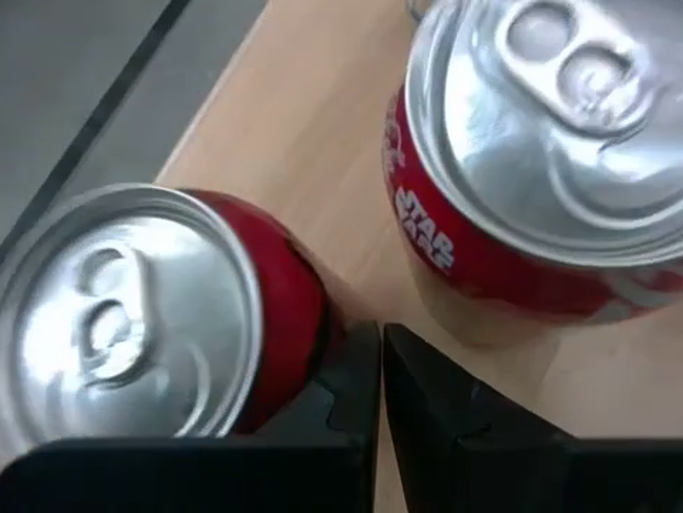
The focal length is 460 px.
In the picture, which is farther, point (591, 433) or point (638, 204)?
point (591, 433)

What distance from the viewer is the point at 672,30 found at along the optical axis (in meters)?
0.07

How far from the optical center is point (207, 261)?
10.4 centimetres

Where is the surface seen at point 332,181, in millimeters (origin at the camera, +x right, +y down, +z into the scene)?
(-4, -34, 212)

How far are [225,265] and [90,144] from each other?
1.55m

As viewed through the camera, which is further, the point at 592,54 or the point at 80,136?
the point at 80,136

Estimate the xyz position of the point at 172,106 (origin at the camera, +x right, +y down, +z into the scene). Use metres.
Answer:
(-0.505, -0.449, 1.374)

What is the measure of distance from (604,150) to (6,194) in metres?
1.78

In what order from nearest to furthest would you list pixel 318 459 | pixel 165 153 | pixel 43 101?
pixel 318 459, pixel 165 153, pixel 43 101

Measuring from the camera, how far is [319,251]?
205 mm

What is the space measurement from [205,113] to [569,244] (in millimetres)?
217

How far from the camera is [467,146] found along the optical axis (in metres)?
0.07

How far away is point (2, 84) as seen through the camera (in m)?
1.57

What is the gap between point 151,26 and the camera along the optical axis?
1.47 meters

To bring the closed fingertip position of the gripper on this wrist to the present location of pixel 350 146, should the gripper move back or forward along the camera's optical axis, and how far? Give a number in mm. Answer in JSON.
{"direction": "forward", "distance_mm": 105}

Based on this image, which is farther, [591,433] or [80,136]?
[80,136]

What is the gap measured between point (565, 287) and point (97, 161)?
61.52 inches

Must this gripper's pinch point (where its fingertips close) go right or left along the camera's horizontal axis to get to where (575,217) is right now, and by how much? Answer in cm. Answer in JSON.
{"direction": "right", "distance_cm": 2.3}

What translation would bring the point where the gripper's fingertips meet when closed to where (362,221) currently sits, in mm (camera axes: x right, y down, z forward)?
(0, -35, 94)

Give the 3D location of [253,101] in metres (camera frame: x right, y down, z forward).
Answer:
(-0.044, -0.078, 0.234)

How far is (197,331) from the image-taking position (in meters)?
0.10

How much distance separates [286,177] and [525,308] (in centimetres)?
15.9

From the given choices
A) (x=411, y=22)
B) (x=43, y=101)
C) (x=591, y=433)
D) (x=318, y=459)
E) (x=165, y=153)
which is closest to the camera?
(x=318, y=459)

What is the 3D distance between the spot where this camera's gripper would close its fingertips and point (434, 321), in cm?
8.1

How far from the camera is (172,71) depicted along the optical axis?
140.7cm

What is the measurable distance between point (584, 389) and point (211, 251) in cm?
18.2

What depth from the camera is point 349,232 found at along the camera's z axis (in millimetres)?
204
